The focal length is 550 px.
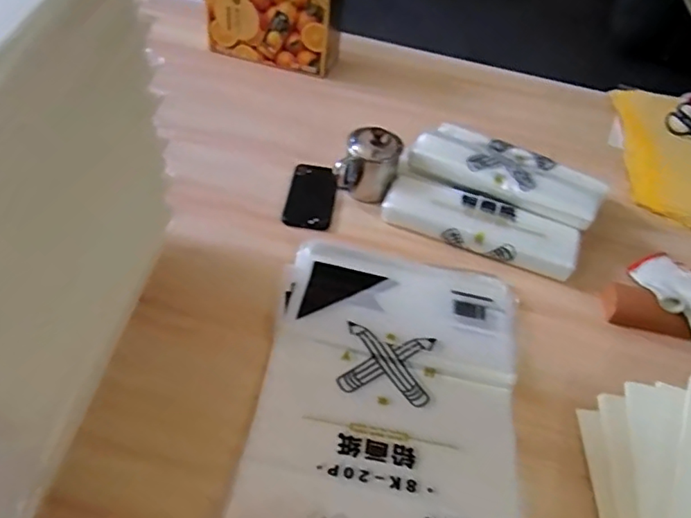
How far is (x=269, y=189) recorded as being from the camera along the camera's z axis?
2.832ft

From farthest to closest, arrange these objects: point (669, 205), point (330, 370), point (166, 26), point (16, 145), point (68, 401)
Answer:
point (166, 26) > point (669, 205) > point (330, 370) > point (68, 401) > point (16, 145)

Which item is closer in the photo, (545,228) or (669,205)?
(545,228)

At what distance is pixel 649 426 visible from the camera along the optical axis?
0.60 m

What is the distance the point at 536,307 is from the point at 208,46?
0.82 metres

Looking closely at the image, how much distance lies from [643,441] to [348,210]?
0.50 m

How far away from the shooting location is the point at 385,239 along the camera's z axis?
822 millimetres

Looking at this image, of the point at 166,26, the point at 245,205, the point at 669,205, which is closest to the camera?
the point at 245,205

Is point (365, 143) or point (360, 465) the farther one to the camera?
point (365, 143)

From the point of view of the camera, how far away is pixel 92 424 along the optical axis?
1.849 feet

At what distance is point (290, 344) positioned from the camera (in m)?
0.67

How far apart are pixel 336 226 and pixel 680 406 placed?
0.49 m

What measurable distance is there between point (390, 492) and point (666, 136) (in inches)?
34.06

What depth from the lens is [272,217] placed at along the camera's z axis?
81.4cm

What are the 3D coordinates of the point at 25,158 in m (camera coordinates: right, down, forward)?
(-0.211, -0.066, 0.362)

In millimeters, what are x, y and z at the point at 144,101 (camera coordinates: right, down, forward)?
(-200, -157, 546)

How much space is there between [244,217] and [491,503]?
480mm

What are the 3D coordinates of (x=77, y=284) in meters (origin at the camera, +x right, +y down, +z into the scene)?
(-0.255, 0.024, 0.523)

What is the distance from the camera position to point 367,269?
2.544ft

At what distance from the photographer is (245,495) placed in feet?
1.79

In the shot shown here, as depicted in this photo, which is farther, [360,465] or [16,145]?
[360,465]

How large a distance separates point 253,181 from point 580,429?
1.869ft

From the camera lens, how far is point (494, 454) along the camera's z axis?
1.971ft
